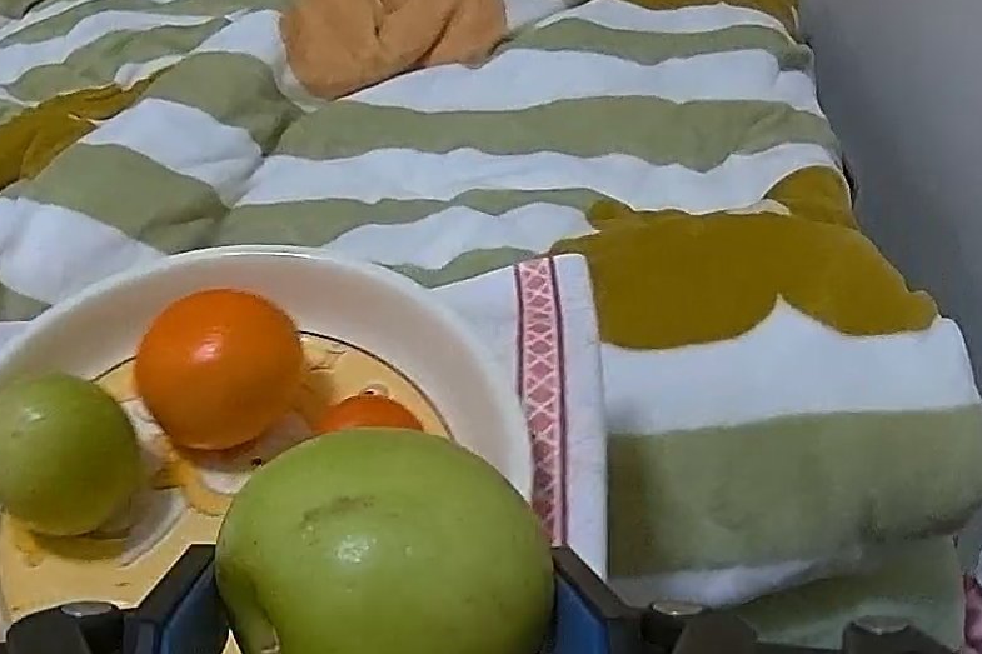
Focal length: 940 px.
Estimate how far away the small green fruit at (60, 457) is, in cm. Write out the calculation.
Physical size ~ 5.2 cm
Opposite edges: (41, 376), (79, 535)
Size in pixels = sqrt((79 - 41)**2 + (535 - 376)**2) = 163 px
Distance from the camera = focal length * physical size / size in pixels = 940 * 5.2 / 163 = 30.0 cm
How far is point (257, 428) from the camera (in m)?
0.307
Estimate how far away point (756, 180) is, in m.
0.656
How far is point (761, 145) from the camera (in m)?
0.690
